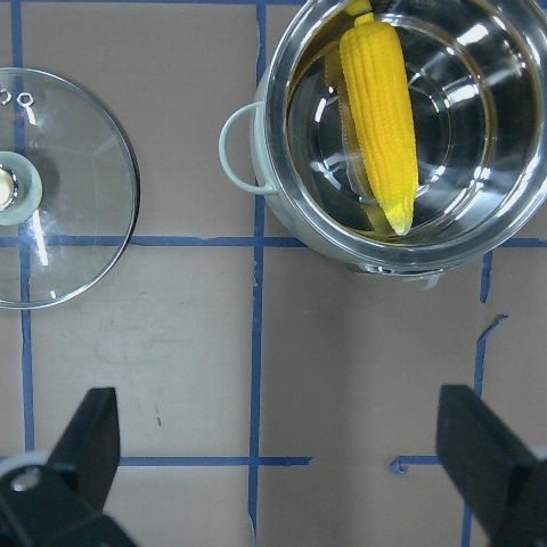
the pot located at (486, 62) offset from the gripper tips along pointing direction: 34.1 centimeters
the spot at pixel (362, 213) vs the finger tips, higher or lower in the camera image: higher
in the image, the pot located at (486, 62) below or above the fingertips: above
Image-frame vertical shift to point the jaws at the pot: up
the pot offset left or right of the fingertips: 19.4 centimeters right
